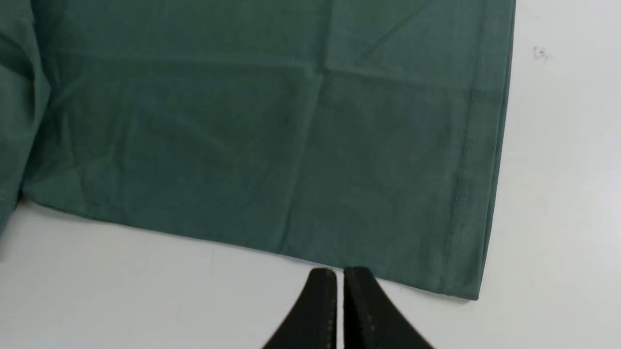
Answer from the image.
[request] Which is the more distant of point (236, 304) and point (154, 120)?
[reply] point (154, 120)
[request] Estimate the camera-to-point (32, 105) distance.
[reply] 43.4cm
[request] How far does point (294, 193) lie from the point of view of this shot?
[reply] 37.2cm
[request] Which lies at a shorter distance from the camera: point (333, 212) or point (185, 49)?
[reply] point (333, 212)
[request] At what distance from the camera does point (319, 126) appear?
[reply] 38.2cm
